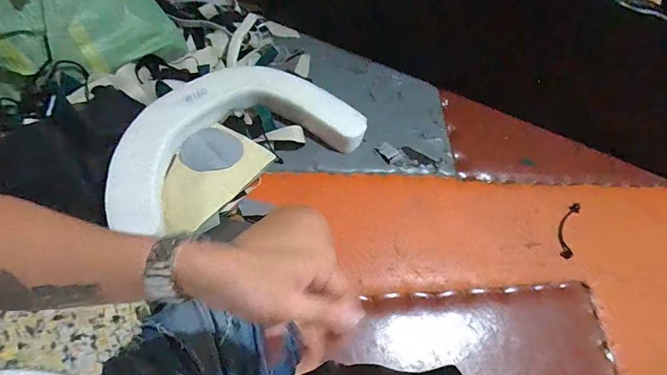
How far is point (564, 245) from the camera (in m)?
0.92
